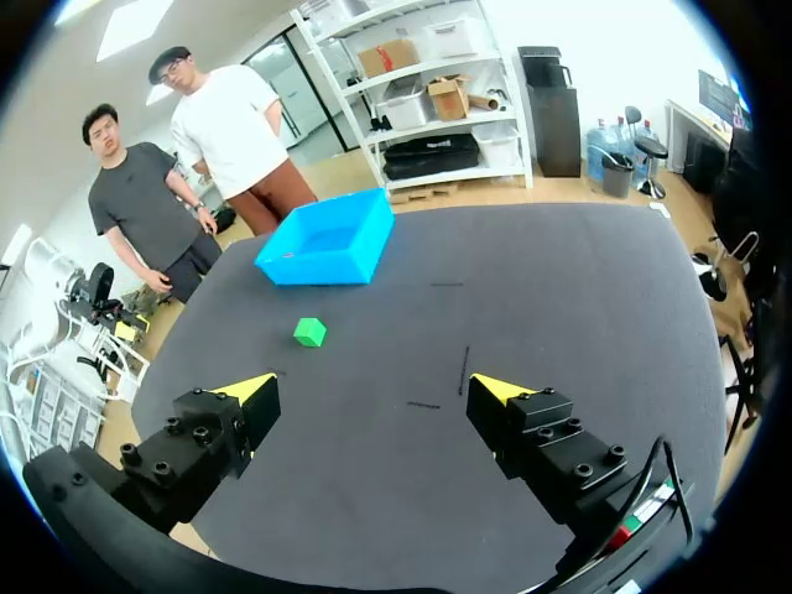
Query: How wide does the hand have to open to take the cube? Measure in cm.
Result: Maybe 4.3 cm.
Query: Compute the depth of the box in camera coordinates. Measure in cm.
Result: Its depth is about 40.5 cm.
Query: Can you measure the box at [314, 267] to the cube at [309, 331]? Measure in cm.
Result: 10.8 cm or so.
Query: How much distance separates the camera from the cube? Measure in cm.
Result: I'd say 34.8 cm.
